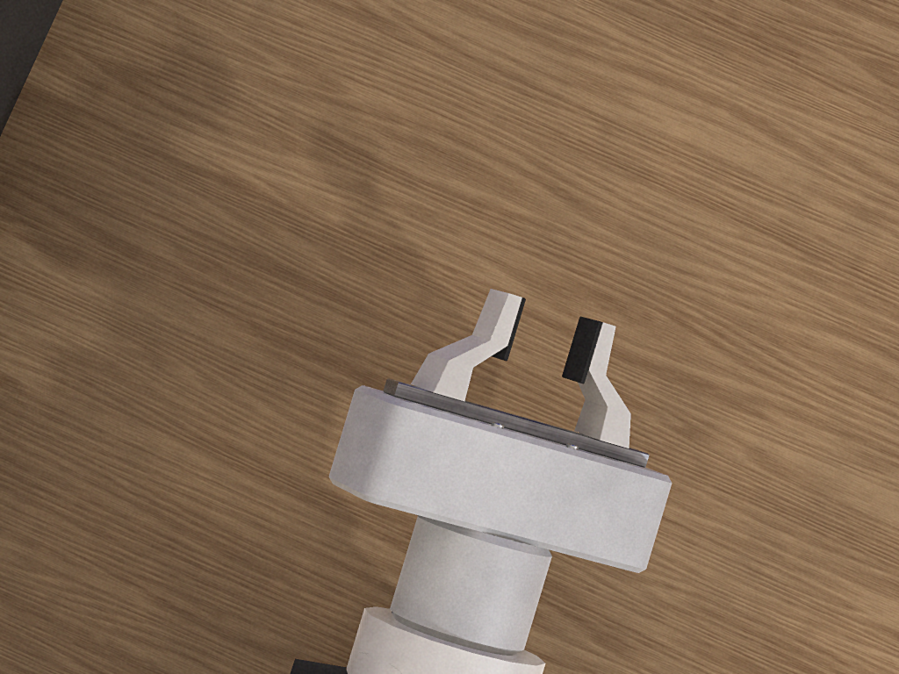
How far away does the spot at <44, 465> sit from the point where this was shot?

~1083mm.

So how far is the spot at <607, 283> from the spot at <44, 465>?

~259mm.

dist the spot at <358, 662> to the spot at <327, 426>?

~140mm.

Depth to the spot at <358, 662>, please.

~978mm.

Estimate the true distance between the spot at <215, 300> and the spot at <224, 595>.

~129mm.

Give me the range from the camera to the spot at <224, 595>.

~1079mm.

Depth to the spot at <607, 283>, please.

~1089mm.

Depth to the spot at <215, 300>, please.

~1088mm.

